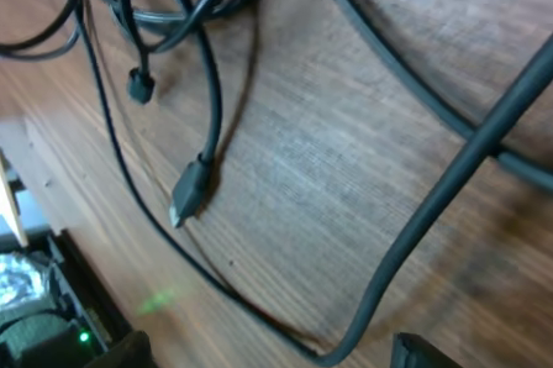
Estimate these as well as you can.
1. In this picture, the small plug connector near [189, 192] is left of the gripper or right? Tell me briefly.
Compared with the jaws, the small plug connector near [189, 192] is off to the left.
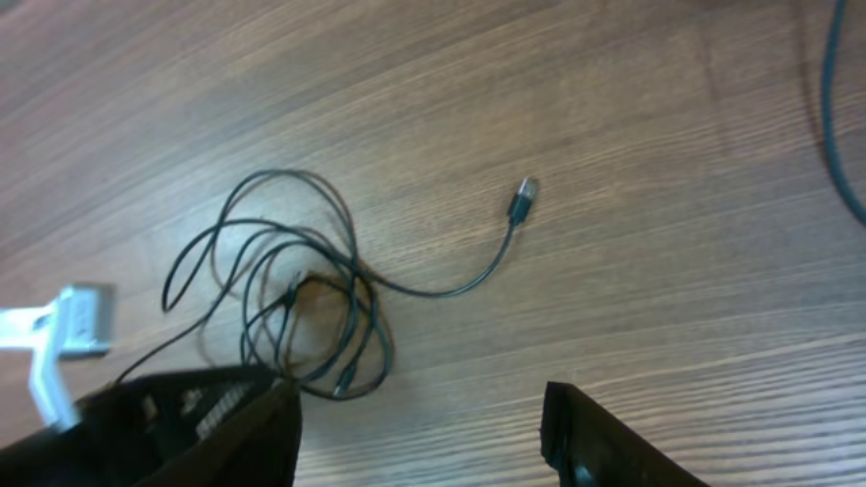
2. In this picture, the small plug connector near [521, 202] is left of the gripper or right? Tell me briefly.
Compared with the jaws, the small plug connector near [521, 202] is off to the right.
